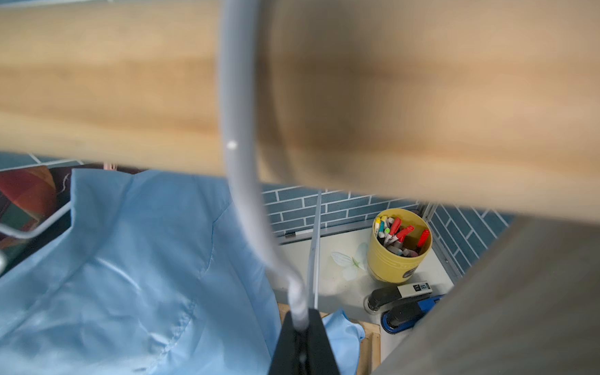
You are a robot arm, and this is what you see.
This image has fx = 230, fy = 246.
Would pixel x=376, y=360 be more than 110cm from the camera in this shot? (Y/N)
N
